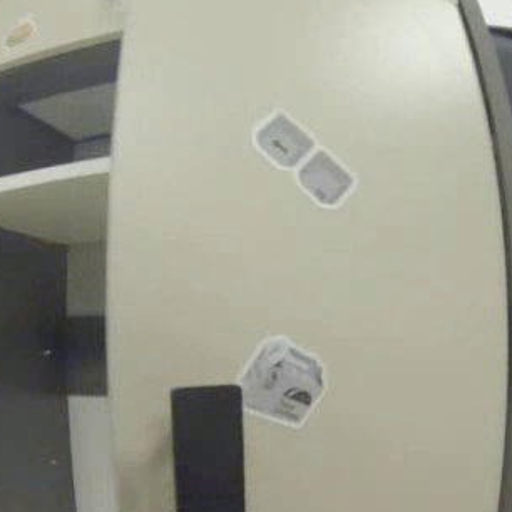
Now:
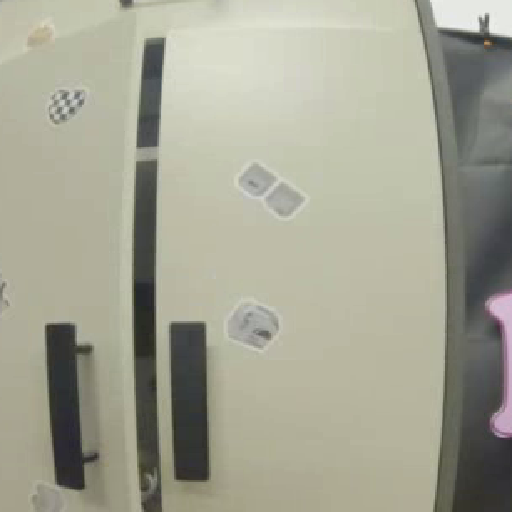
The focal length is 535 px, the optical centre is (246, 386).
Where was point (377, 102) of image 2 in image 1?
[415, 85]
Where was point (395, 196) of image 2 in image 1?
[446, 202]
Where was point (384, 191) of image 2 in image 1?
[431, 196]
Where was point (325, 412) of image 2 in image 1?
[358, 487]
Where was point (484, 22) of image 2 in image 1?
out of view
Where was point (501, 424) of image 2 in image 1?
out of view
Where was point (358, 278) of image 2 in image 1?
[402, 311]
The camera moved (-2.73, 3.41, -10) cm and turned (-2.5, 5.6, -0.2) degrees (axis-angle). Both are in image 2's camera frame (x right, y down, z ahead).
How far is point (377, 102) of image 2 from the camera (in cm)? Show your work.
Same point in image 1: (415, 85)
Lens distortion: too large to triangulate
Depth ~ 40.7 cm
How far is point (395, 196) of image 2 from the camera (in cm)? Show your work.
Same point in image 1: (446, 202)
Lens distortion: too large to triangulate
Depth ~ 41.9 cm
